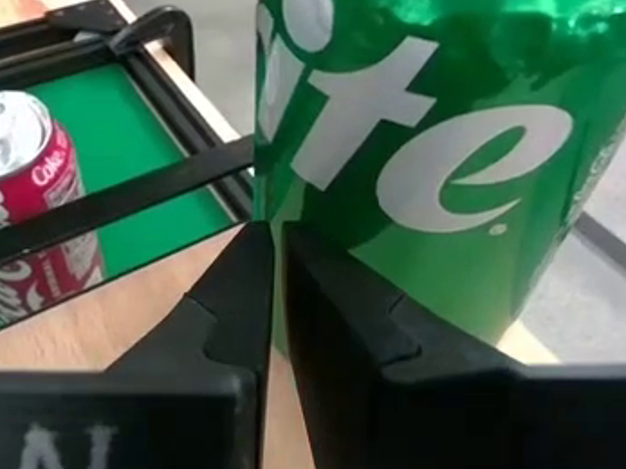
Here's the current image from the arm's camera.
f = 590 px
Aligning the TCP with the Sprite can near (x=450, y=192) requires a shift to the right.
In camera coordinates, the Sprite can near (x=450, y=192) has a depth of 3 inches.
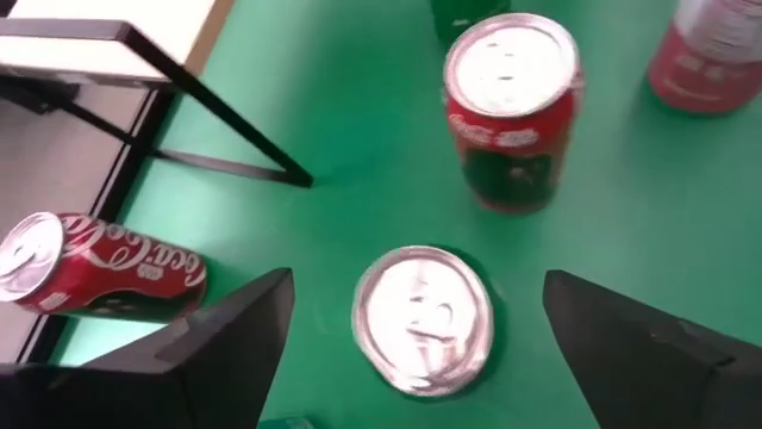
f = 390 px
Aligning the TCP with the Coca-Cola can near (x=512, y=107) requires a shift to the right.
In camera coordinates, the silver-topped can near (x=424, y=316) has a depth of 6 inches.
